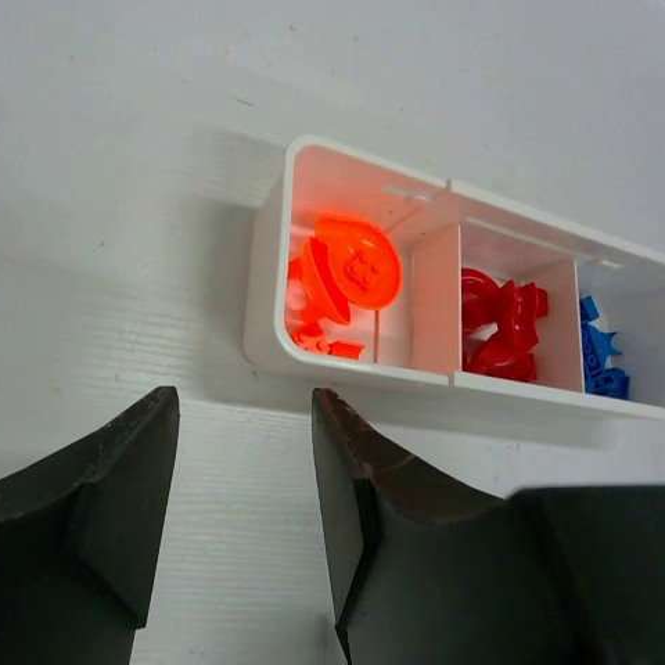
Query: Which one's closer to my fingers, the small blue plastic brick at pixel (589, 308) or the white three-compartment tray at pixel (446, 225)?
a: the small blue plastic brick b: the white three-compartment tray
Result: b
